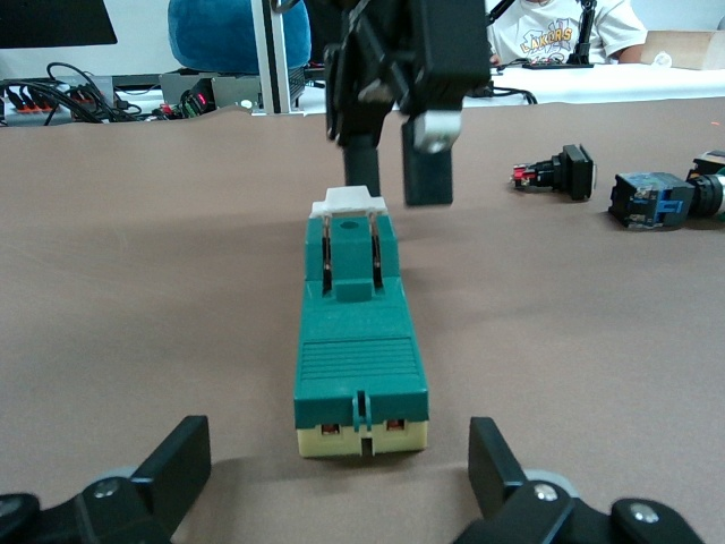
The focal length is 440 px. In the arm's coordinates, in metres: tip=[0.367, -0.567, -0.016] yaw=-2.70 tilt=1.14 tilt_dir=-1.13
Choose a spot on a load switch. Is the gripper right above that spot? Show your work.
Load switch: at (357, 341)
Going straight down, the gripper lands at: (338, 443)
Offset right in the image ≈ 0.008 m
Offset up in the image ≈ 0.014 m
Image right, in the arm's axes = (cos(yaw), sin(yaw)) = (cos(-2.70), sin(-2.70)) = (-0.904, -0.427)
Image up, in the arm's axes = (-sin(yaw), cos(yaw)) = (0.427, -0.904)
Move = offset right × image right + offset up × image up = 0.008 × (-0.904, -0.427) + 0.014 × (0.427, -0.904) = (-0.001, -0.016) m
New position = tip + move = (0.367, -0.567) + (-0.001, -0.016) = (0.366, -0.583) m
Distance to move = √((-0.001)² + (-0.016)²) = 0.016 m
Lined up (within 0.02 m)? 0.016 < 0.02, so yes
